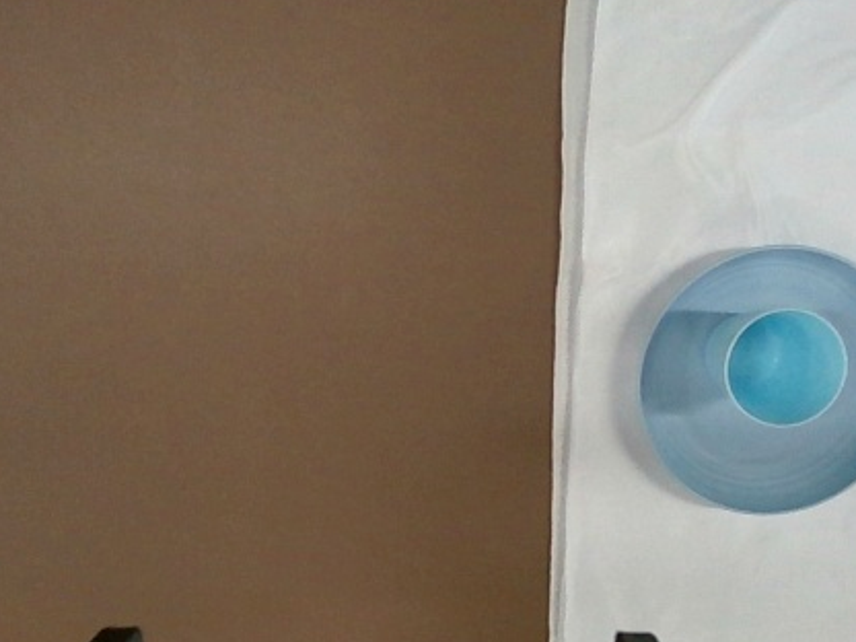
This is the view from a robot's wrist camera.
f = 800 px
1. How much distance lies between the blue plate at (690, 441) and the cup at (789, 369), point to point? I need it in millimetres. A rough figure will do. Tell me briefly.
approx 87 millimeters
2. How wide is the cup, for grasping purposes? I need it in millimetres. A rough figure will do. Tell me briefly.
Maybe 96 millimeters.
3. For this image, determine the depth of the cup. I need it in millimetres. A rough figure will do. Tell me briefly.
574 millimeters, roughly.
